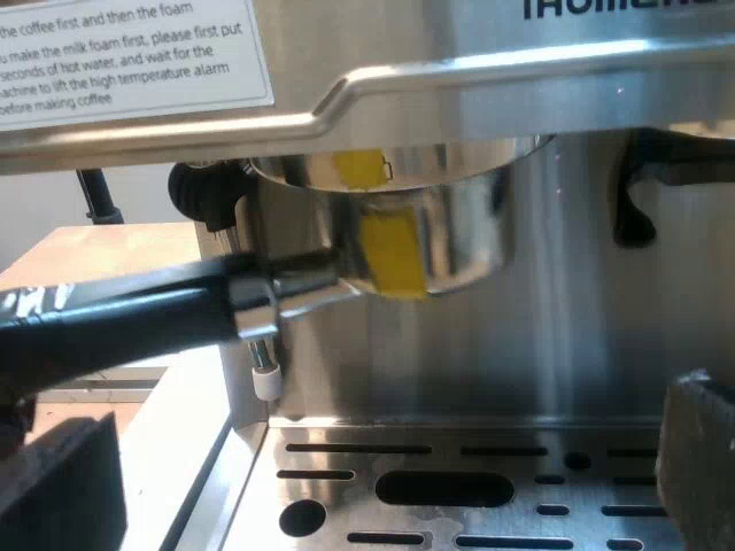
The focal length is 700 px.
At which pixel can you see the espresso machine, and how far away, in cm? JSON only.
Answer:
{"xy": [482, 102], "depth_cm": 14.0}

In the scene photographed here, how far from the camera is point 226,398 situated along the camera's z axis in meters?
0.365

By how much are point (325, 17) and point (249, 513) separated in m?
0.213

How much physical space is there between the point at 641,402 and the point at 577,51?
0.208 meters

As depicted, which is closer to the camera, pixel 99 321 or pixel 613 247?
pixel 99 321

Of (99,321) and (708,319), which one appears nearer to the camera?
(99,321)

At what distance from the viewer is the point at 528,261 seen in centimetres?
27.8

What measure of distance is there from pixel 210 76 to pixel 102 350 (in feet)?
0.284

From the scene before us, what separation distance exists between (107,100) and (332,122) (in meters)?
0.048

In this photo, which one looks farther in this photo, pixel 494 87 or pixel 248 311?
pixel 248 311

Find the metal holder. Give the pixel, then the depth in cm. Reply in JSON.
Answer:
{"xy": [401, 235], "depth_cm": 18.9}

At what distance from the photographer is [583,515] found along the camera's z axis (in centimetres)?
26.7

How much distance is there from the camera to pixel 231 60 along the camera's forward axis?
0.466 feet

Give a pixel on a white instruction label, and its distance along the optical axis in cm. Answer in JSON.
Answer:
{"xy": [126, 53], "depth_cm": 14.4}

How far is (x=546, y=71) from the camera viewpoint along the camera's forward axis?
0.443 ft

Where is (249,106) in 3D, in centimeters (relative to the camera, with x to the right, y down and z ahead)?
(-2.7, -3.8, 14.6)

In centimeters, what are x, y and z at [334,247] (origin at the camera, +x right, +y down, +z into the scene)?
(-1.3, -1.2, 20.5)

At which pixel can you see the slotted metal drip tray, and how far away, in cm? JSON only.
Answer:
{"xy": [458, 489], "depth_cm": 28.6}

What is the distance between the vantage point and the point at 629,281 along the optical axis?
0.909ft

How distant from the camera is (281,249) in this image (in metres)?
0.288

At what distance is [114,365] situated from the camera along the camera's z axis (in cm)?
19.5
